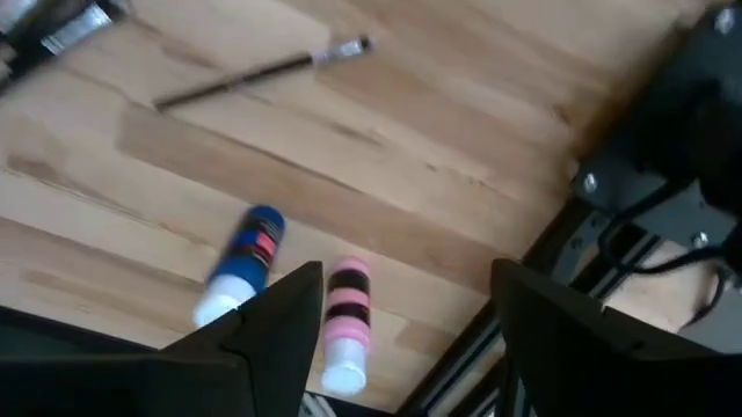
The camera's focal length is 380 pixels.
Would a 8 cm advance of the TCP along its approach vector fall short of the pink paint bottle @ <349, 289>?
Yes

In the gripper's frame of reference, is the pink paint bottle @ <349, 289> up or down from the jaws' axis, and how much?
Move the gripper 3.7 in down.

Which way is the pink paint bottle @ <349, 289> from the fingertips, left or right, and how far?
From here, 1.2 in left.

